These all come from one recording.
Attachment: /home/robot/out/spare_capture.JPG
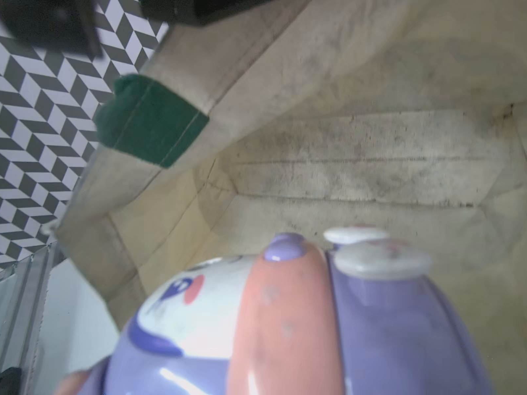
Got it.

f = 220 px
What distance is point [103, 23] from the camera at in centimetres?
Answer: 30.1 cm
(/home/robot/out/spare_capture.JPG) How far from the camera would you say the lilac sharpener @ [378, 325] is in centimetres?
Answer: 5.5 cm
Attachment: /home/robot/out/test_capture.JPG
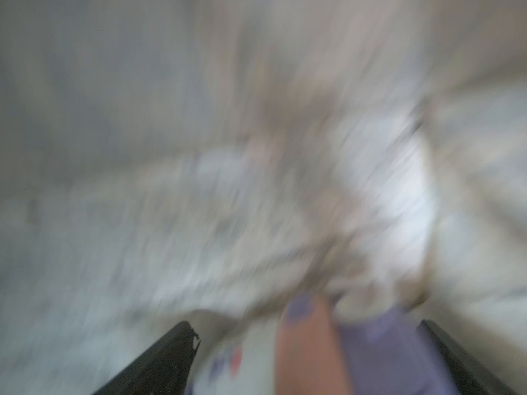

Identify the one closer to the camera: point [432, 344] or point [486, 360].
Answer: point [432, 344]
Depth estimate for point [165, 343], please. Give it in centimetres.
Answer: 8.7 cm
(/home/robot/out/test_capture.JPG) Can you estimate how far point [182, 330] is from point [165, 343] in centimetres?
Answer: 1.1 cm
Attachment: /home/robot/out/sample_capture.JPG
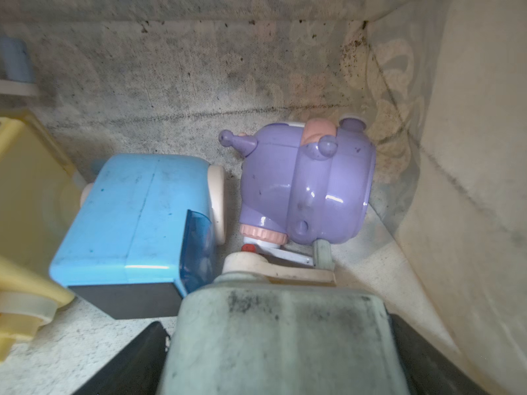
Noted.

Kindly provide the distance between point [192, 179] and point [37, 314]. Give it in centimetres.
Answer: 9.8 cm
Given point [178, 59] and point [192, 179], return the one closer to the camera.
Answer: point [192, 179]
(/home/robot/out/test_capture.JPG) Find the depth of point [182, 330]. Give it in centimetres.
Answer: 9.7 cm
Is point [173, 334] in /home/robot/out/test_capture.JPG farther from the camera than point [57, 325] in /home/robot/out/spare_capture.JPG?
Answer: no
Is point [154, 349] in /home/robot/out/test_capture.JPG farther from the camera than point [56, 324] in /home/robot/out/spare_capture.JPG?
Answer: no
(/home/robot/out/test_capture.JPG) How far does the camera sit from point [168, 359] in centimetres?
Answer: 8.7 cm
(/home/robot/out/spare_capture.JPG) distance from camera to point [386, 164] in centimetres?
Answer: 24.0 cm
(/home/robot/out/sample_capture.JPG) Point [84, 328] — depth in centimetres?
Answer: 11.9 cm
